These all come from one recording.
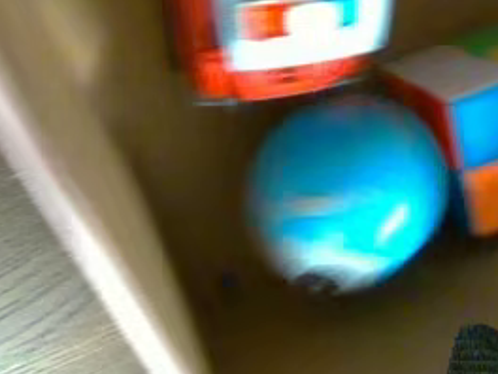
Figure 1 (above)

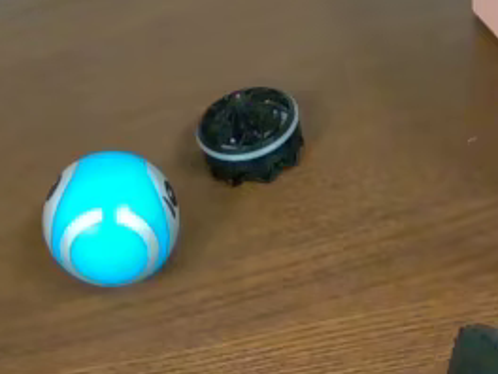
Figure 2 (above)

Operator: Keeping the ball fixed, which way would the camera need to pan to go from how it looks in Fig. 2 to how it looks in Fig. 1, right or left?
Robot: left
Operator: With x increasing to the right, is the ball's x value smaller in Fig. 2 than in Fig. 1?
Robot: yes
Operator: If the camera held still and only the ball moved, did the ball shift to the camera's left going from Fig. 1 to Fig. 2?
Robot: yes
